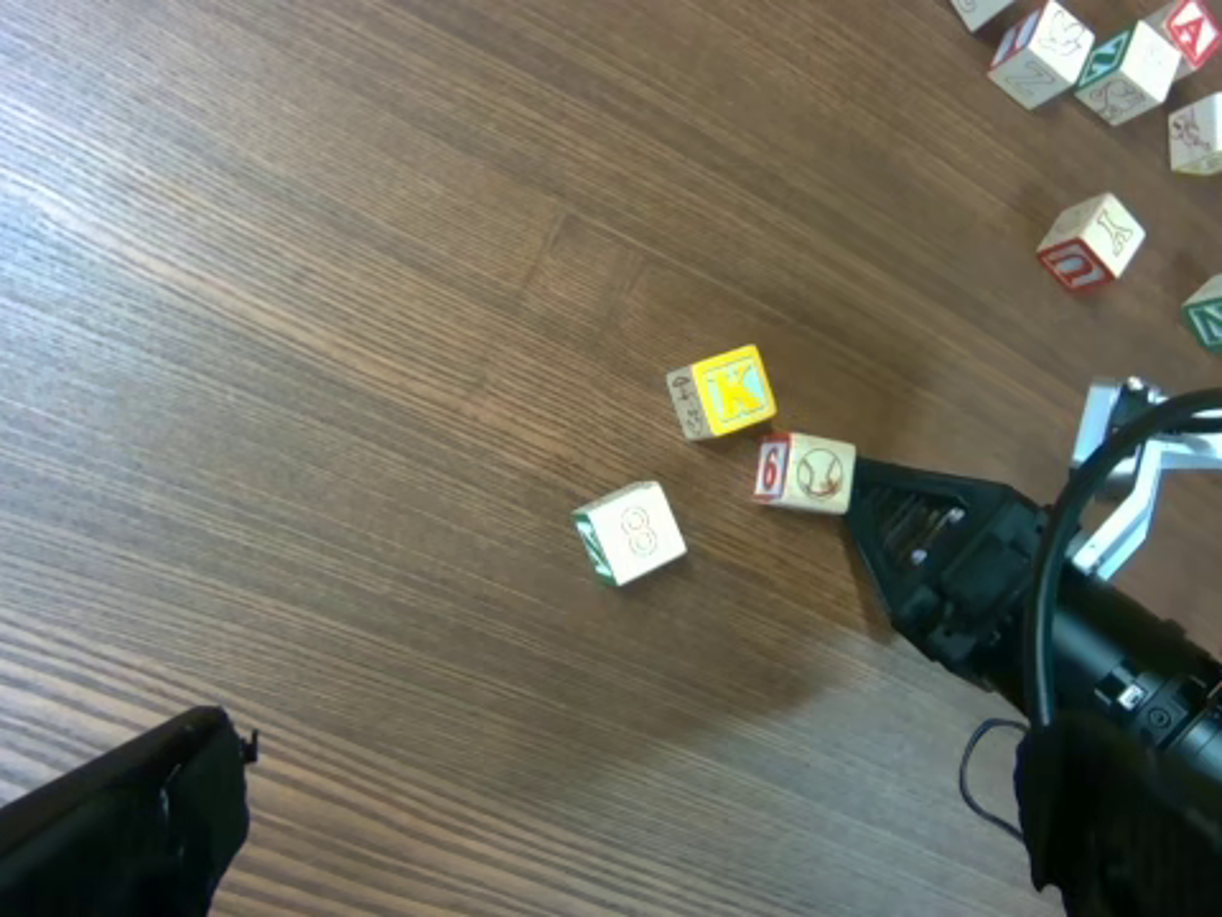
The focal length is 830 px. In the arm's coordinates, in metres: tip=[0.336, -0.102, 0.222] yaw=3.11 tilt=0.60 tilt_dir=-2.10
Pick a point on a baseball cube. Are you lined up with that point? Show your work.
Baseball cube: pixel (1090, 243)
Going straight down, the gripper lands at: (453, 583)
Offset right in the picture ≈ 0.281 m
Offset up in the picture ≈ 0.156 m
Picture right, in the arm's axes = (cos(yaw), sin(yaw)) = (cos(3.11), sin(3.11)) = (-1.000, 0.032)
Picture up, in the arm's axes = (-sin(yaw), cos(yaw)) = (-0.032, -1.000)
Move = offset right * picture right + offset up * picture up = 0.281 * (-1.000, 0.032) + 0.156 * (-0.032, -1.000) = (-0.286, -0.147) m
Goal = tip + move = (0.336, -0.102) + (-0.286, -0.147) = (0.050, -0.249) m
Distance to move = sqrt((-0.286)^2 + (-0.147)^2) = 0.322 m
Lined up (within 0.02 m)? 0.322 >= 0.02, so no
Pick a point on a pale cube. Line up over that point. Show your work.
Pale cube: pixel (627, 523)
Going straight down, the gripper lands at: (453, 583)
Offset right in the picture ≈ 0.060 m
Offset up in the picture ≈ 0.024 m
Picture right, in the arm's axes = (cos(yaw), sin(yaw)) = (cos(3.11), sin(3.11)) = (-1.000, 0.032)
Picture up, in the arm's axes = (-sin(yaw), cos(yaw)) = (-0.032, -1.000)
Move = offset right * picture right + offset up * picture up = 0.060 * (-1.000, 0.032) + 0.024 * (-0.032, -1.000) = (-0.061, -0.022) m
Goal = tip + move = (0.336, -0.102) + (-0.061, -0.022) = (0.275, -0.124) m
Distance to move = sqrt((-0.061)^2 + (-0.022)^2) = 0.065 m
Lined up already (within 0.02 m)? 0.065 >= 0.02, so no
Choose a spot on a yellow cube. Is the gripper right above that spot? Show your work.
Yellow cube: pixel (724, 398)
Going straight down, the gripper lands at: (453, 583)
Offset right in the picture ≈ 0.099 m
Offset up in the picture ≈ 0.073 m
Picture right, in the arm's axes = (cos(yaw), sin(yaw)) = (cos(3.11), sin(3.11)) = (-1.000, 0.032)
Picture up, in the arm's axes = (-sin(yaw), cos(yaw)) = (-0.032, -1.000)
Move = offset right * picture right + offset up * picture up = 0.099 * (-1.000, 0.032) + 0.073 * (-0.032, -1.000) = (-0.101, -0.070) m
Goal = tip + move = (0.336, -0.102) + (-0.101, -0.070) = (0.235, -0.172) m
Distance to move = sqrt((-0.101)^2 + (-0.070)^2) = 0.123 m
Lined up (within 0.02 m)? 0.123 >= 0.02, so no
